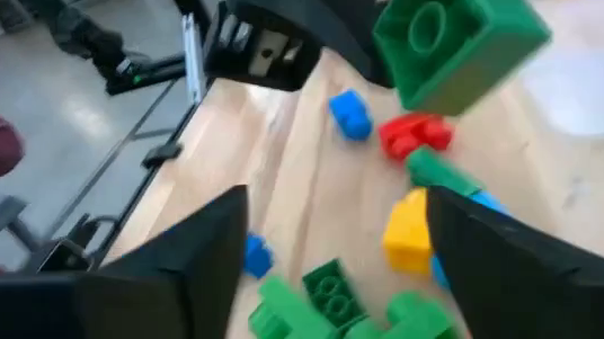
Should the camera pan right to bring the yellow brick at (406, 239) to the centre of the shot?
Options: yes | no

yes

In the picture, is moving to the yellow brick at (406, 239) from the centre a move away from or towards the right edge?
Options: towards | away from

towards

